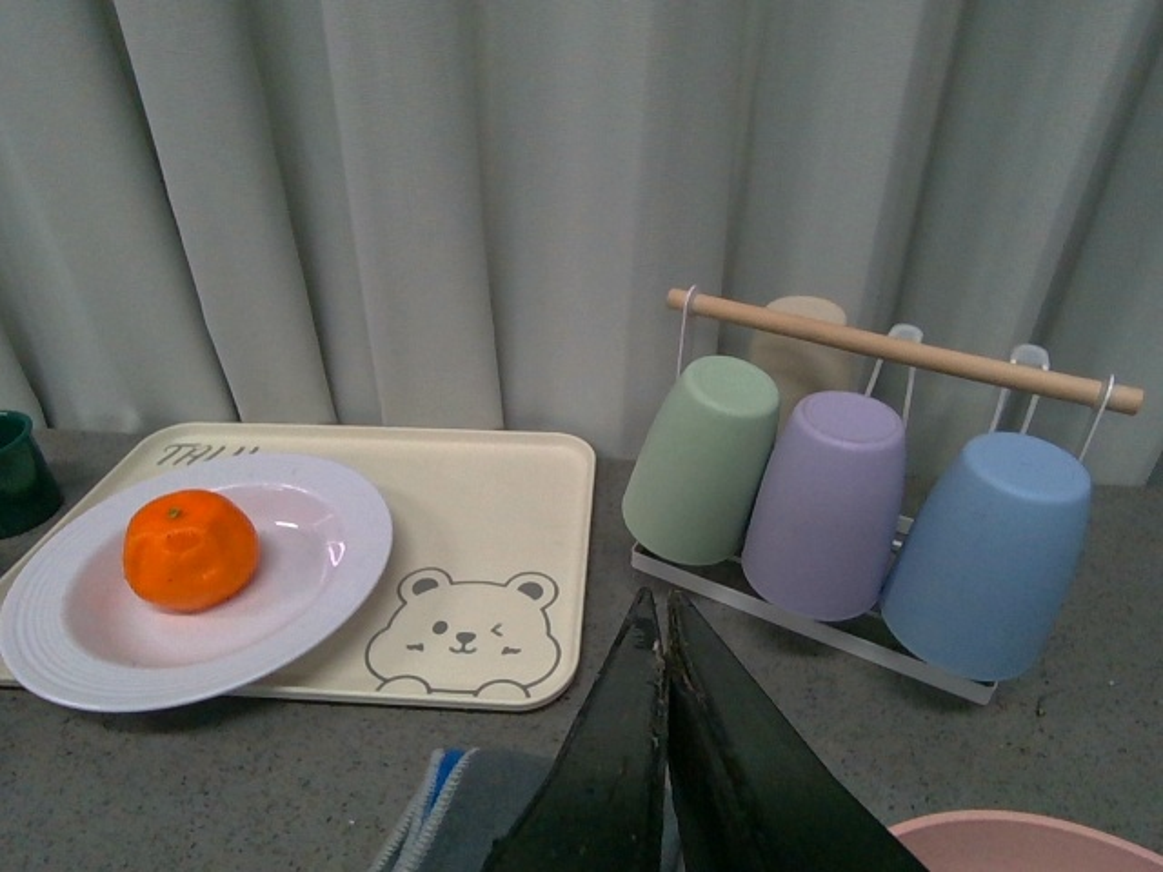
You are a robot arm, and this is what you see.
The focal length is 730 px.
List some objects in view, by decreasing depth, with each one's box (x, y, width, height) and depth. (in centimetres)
green cup: [0, 411, 62, 127]; 53.6 cm
beige bear tray: [45, 423, 551, 287]; 46.9 cm
beige cup: [747, 296, 107, 135]; 45.4 cm
orange fruit: [122, 489, 138, 123]; 43.1 cm
white plate: [0, 454, 393, 258]; 41.0 cm
green cup: [623, 356, 157, 209]; 39.8 cm
cup drying rack: [631, 287, 512, 418]; 37.2 cm
purple cup: [741, 391, 164, 230]; 35.8 cm
gray cloth: [371, 748, 310, 124]; 33.3 cm
blue cup: [881, 432, 211, 249]; 33.0 cm

